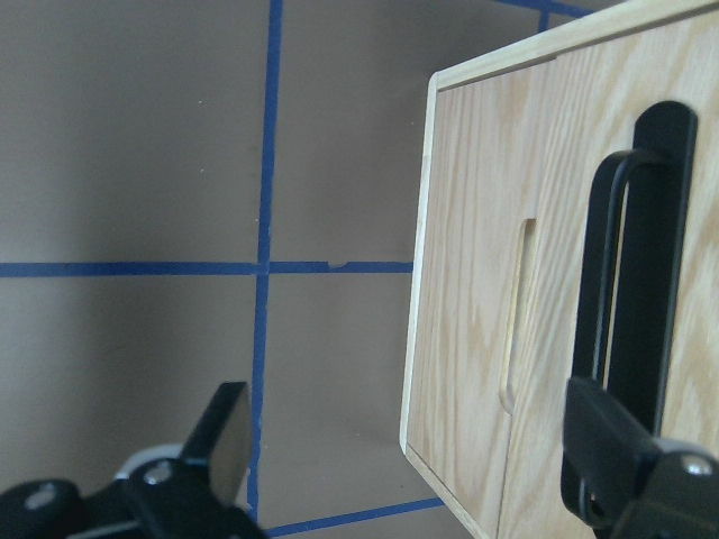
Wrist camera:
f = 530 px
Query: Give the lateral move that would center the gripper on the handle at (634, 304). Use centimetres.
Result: 10.3 to the right
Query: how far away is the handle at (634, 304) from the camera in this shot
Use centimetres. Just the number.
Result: 23.0
